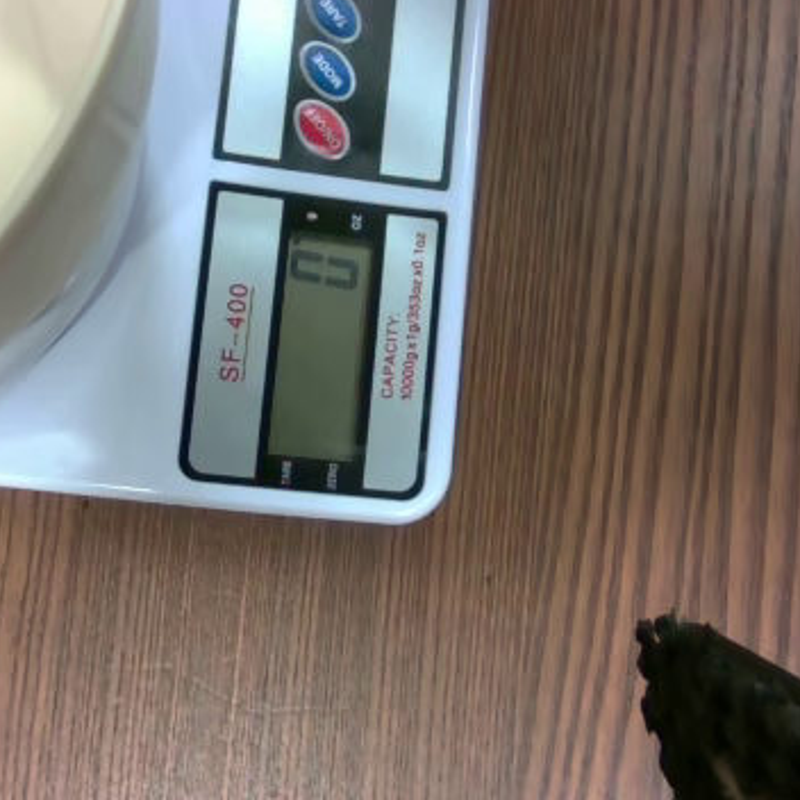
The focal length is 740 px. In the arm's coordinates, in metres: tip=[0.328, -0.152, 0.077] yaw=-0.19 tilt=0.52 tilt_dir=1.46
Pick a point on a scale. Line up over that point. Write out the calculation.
Scale: at (244, 382)
Going straight down, the gripper lands at: (333, 553)
Offset right in the image ≈ -0.020 m
Offset up in the image ≈ 0.040 m
Image right, in the arm's axes = (cos(yaw), sin(yaw)) = (cos(-0.19), sin(-0.19)) = (0.982, -0.189)
Image up, in the arm's axes = (-sin(yaw), cos(yaw)) = (0.189, 0.982)
Move = offset right * image right + offset up * image up = -0.020 * (0.982, -0.189) + 0.040 * (0.189, 0.982) = (-0.012, 0.043) m
New position = tip + move = (0.328, -0.152) + (-0.012, 0.043) = (0.316, -0.109) m
Length of the move = sqrt((-0.012)^2 + 0.043^2) = 0.045 m
Lined up to begin with (within 0.02 m)? 0.045 >= 0.02, so no
